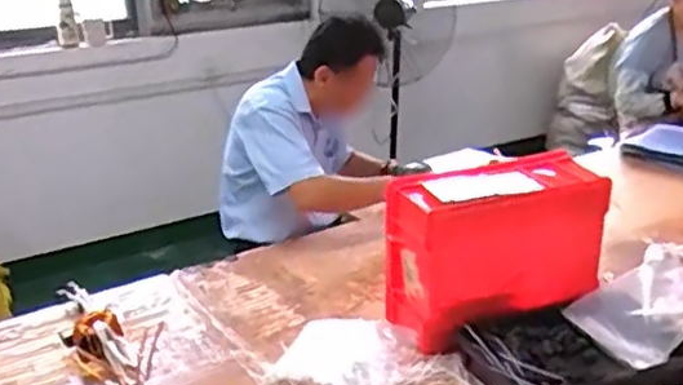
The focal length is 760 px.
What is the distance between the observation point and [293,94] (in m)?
1.819

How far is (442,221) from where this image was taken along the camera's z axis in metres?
1.275

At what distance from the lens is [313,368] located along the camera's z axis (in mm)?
1312

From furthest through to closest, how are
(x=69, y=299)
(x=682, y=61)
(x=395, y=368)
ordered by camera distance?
(x=682, y=61) → (x=69, y=299) → (x=395, y=368)

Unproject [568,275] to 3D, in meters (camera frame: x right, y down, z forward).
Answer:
(0.419, 0.154, 1.401)

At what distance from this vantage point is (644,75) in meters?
2.717

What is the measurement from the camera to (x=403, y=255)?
1365 mm

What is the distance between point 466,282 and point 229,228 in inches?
31.46

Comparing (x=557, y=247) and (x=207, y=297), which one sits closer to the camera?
(x=557, y=247)

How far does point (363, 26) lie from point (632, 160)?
3.497 feet

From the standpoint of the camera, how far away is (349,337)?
1.383 m

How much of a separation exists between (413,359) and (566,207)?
385mm

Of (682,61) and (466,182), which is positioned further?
(682,61)

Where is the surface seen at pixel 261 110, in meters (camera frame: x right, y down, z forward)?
(-0.196, -0.201, 1.857)

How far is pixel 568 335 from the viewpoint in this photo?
1355 mm

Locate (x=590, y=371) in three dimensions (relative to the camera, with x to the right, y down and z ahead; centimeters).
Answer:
(43.2, 31.0, 131.6)

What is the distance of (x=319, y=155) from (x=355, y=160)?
0.278 m

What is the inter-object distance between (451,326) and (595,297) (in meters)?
0.289

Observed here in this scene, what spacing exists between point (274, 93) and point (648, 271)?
93.9 cm

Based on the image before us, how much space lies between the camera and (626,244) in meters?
1.801

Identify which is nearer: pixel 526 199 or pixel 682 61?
pixel 526 199

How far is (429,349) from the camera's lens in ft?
4.407

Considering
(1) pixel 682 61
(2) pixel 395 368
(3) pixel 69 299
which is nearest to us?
(2) pixel 395 368
